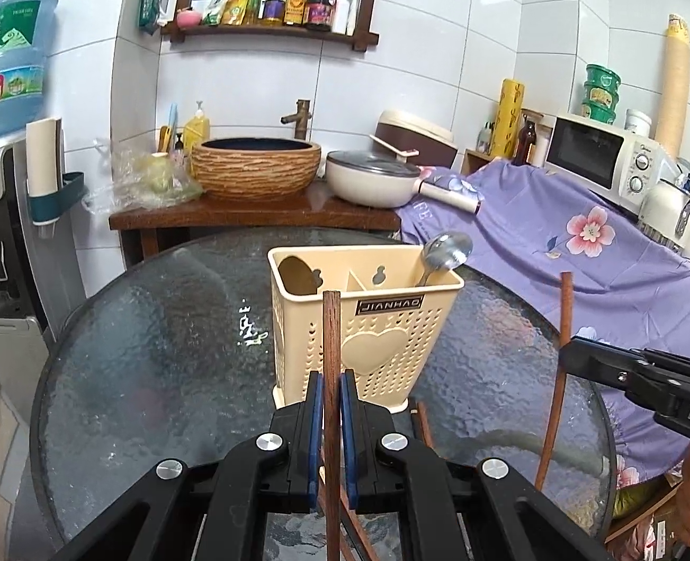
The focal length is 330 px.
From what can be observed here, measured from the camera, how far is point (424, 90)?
113.8cm

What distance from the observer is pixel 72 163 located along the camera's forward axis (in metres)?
0.602

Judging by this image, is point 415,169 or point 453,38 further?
point 453,38

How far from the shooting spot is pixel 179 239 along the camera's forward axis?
2.774 feet

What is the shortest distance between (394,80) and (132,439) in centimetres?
133.4

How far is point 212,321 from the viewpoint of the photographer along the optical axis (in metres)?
0.400

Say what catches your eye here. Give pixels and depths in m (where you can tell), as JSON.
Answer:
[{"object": "dark spoon", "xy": [297, 276], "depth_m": 0.257}, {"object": "brown wooden chopstick", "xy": [332, 342], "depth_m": 0.112}, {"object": "round glass table", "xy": [149, 363]}, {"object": "wooden counter", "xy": [255, 212], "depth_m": 0.773}, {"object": "microwave", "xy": [605, 157]}, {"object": "cream perforated utensil holder", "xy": [366, 331], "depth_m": 0.232}]

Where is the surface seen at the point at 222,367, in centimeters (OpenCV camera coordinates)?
(-13.6, 9.6, 33.4)

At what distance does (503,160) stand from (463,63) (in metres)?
0.471

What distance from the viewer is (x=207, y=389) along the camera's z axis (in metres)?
0.304

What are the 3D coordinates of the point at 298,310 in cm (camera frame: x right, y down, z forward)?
(-2.9, 1.9, 20.2)

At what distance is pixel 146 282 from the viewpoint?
1.475 feet

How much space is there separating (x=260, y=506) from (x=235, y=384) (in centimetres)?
28.0

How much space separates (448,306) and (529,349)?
292 millimetres

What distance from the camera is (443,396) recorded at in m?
0.344

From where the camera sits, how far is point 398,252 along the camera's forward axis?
289 mm

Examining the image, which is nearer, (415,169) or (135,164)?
(135,164)

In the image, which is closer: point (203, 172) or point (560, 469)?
point (560, 469)
